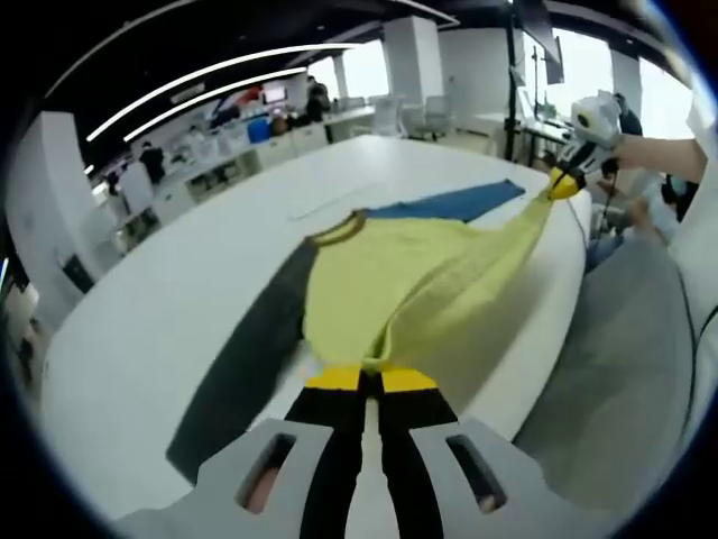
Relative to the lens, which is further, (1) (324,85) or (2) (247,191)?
(1) (324,85)

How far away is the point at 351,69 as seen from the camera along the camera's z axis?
4.737 meters

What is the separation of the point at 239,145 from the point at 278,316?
2.361m

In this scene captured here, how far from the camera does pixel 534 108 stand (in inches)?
45.28

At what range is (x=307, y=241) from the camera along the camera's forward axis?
45.4 cm

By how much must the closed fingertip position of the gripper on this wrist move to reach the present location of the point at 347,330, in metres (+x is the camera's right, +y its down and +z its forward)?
(-0.024, 0.035, 0.167)

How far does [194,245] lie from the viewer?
1.794 feet

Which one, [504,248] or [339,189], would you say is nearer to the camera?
[504,248]

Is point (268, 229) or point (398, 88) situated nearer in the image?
point (268, 229)

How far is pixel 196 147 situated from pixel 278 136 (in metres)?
0.865

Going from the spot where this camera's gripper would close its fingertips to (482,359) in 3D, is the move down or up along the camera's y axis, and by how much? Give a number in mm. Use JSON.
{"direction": "down", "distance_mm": 60}

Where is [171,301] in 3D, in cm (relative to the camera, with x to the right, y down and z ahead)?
(-42.8, 8.3, 37.9)

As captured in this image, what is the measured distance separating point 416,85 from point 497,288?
15.092 ft

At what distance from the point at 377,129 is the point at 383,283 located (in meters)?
2.316

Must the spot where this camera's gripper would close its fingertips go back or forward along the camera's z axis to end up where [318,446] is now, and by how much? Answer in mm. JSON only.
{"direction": "back", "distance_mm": 75}

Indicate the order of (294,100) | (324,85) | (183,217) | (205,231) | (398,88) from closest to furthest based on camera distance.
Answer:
(205,231)
(183,217)
(324,85)
(398,88)
(294,100)

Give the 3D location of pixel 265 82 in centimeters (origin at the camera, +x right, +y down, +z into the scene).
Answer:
(-289.9, -506.8, 478.7)

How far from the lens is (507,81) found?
2.928m

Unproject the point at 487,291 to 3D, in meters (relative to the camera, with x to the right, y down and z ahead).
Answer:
(0.095, 0.023, 0.173)

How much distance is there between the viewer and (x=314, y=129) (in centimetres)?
224.7

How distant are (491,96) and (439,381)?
519.7cm

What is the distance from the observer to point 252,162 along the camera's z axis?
7.338 feet

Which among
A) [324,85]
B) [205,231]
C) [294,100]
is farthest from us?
[294,100]

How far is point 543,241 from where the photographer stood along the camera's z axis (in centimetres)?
36.7

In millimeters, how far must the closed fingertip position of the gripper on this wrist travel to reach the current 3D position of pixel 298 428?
71

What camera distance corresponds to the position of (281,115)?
6.727ft

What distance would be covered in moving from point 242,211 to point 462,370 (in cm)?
70.4
